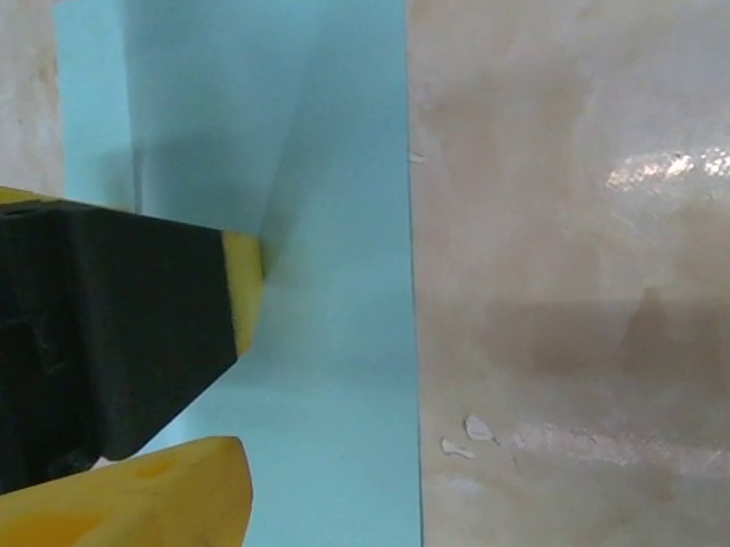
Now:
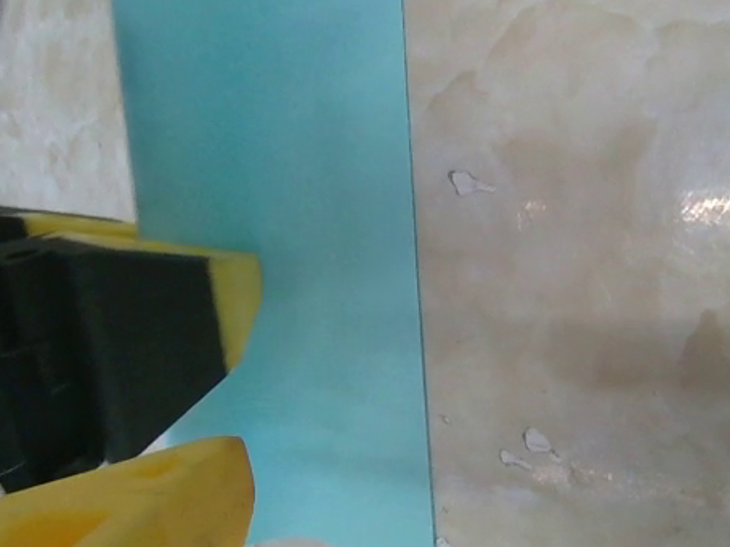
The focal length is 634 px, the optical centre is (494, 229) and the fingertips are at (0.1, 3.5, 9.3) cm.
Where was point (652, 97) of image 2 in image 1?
[586, 52]
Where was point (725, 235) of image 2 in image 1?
[667, 204]
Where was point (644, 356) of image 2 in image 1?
[585, 339]
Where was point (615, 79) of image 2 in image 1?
[546, 33]
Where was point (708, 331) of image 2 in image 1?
[651, 311]
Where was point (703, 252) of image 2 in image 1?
[644, 224]
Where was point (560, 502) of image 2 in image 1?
[504, 493]
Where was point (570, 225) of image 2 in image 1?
[503, 197]
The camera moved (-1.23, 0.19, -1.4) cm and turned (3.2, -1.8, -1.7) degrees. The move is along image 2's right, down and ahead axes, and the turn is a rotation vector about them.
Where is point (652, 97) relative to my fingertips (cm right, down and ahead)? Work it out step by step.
Same point in image 1: (586, 52)
Lens distortion: small
With the camera's turn undone = (586, 52) rotated by (-3.2, 1.8, 1.7) degrees = (610, 92)
Disparity in x = 610 - 652 = -42 px
Pixels from centre = 610 - 494 = 116 px
Depth = (focal length * move right - pixels from centre * move ahead) / disparity = (634 * (-1.23) - 116 * (-1.4)) / (-42) = (-779.82 - (-162.4)) / (-42) = -617.42 / (-42) = 14.7 cm
Right of the camera = (x - centre x) * depth / focal length = (652 - 494) * 14.7 / 634 = 3.7 cm
Down from the camera = (y - centre y) * depth / focal length = (97 - 229) * 14.7 / 634 = -3.1 cm
From the fingertips = (right, down, depth) - fingertips = (3.7, -3.1, 14.7) - (0.1, 3.5, 9.3) = (3.6, -6.6, 5.4) cm
Between the fingers? no
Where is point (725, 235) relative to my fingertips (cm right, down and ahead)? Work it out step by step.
Same point in image 1: (667, 204)
Lens distortion: small
With the camera's turn undone = (667, 204) rotated by (-3.2, 1.8, 1.7) degrees = (689, 245)
Disparity in x = 689 - 725 = -36 px
Pixels from centre = 689 - 494 = 195 px
Depth = (focal length * move right - pixels from centre * move ahead) / disparity = (634 * (-1.23) - 195 * (-1.4)) / (-36) = (-779.82 - (-273)) / (-36) = -506.82 / (-36) = 14.1 cm
Right of the camera = (x - centre x) * depth / focal length = (725 - 494) * 14.1 / 634 = 5.1 cm
Down from the camera = (y - centre y) * depth / focal length = (235 - 229) * 14.1 / 634 = 0.1 cm
From the fingertips = (right, down, depth) - fingertips = (5.1, 0.1, 14.1) - (0.1, 3.5, 9.3) = (5.0, -3.4, 4.8) cm
Between the fingers? no
